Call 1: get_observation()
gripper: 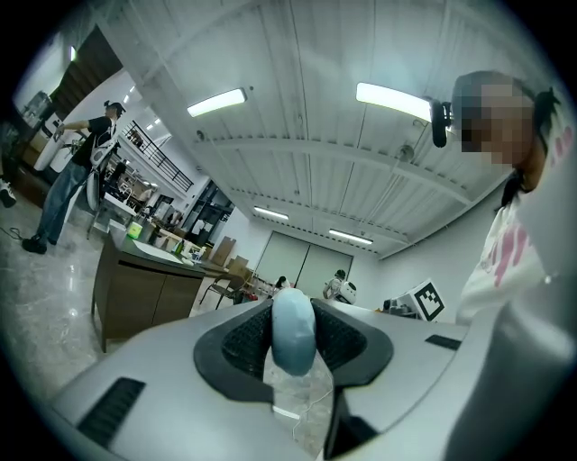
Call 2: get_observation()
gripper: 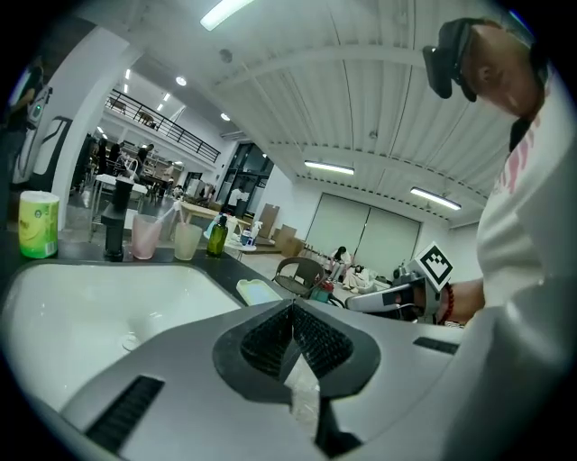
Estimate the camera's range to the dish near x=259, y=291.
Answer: approximately 0.34 m
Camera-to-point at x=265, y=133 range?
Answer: approximately 2.85 m
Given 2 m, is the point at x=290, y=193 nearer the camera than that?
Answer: no
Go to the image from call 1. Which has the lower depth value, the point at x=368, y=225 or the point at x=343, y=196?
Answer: the point at x=343, y=196
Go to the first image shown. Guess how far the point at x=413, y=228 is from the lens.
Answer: approximately 2.46 m
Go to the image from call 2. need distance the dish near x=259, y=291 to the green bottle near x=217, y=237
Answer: approximately 0.26 m
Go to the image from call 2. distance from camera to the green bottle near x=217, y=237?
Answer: approximately 0.46 m
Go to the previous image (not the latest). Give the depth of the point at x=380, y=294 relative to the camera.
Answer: approximately 3.53 m
